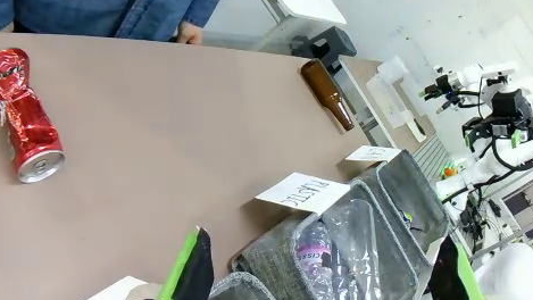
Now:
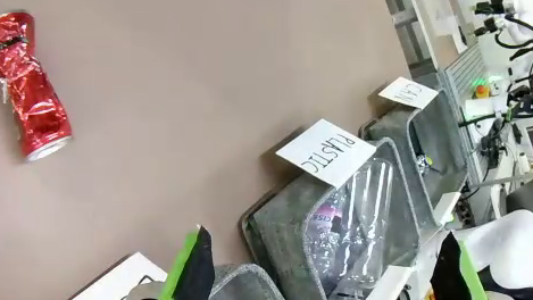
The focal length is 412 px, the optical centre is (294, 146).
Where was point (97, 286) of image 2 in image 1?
out of view
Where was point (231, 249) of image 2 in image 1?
out of view
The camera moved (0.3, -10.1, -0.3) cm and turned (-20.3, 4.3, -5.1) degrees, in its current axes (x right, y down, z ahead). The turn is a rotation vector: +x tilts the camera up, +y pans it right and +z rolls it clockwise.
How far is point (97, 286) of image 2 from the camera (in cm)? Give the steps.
Same point in image 1: out of view, so can't triangulate
Depth by eye ≈ 34.8 cm
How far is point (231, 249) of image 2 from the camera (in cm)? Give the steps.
Same point in image 1: out of view, so can't triangulate
Depth by eye ≈ 54.0 cm
